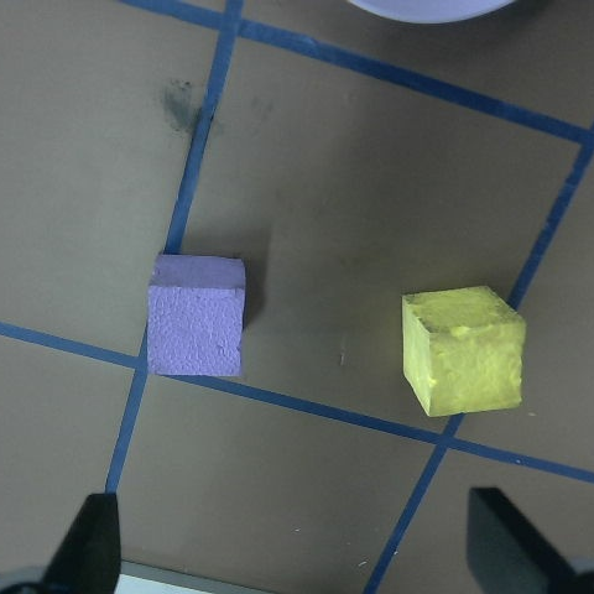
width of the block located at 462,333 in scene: 8.0 centimeters
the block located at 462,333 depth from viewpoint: 34.8 centimeters
